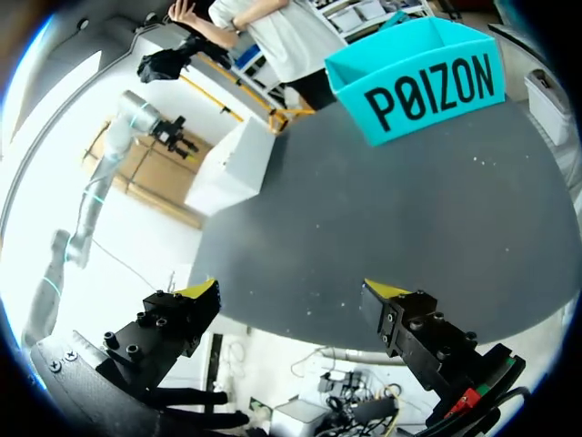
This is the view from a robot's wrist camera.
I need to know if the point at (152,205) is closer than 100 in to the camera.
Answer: Yes.
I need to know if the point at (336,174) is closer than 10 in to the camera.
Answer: No.
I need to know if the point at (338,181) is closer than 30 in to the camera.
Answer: Yes.
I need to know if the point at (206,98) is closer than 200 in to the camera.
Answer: Yes.
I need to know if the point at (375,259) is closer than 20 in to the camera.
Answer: Yes.
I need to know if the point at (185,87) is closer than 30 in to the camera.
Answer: No.
